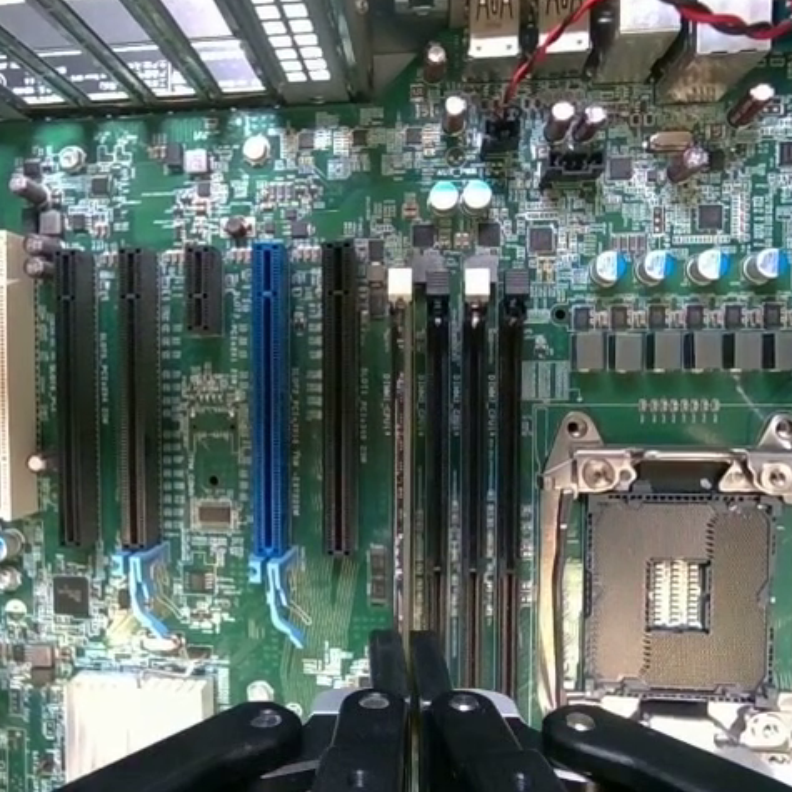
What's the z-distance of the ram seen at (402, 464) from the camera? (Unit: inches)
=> 7.5 inches
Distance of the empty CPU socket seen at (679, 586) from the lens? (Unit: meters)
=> 0.185 meters
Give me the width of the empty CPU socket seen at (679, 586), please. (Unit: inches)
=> 1.9 inches
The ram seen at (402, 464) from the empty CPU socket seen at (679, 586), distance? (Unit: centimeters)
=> 8.6 centimeters
